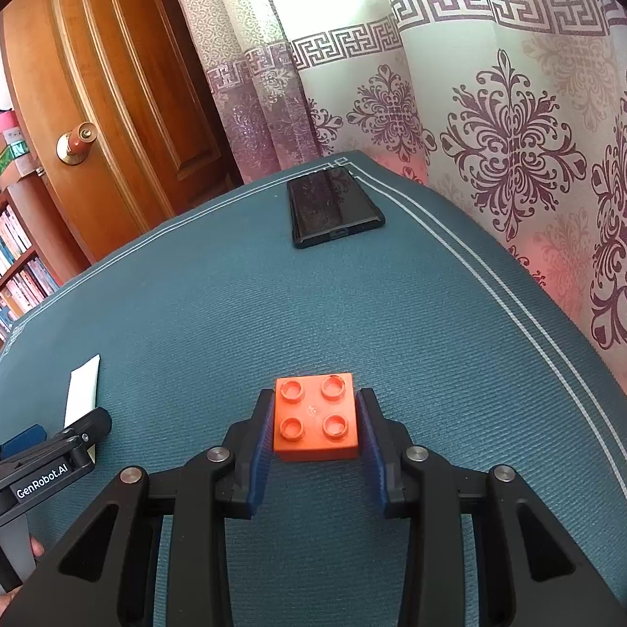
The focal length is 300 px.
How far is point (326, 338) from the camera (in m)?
0.16
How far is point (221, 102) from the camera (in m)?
0.37
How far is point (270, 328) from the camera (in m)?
0.18
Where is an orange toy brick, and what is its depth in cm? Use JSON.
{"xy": [316, 419], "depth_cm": 10.9}
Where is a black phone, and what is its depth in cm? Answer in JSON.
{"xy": [330, 210], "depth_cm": 24.4}
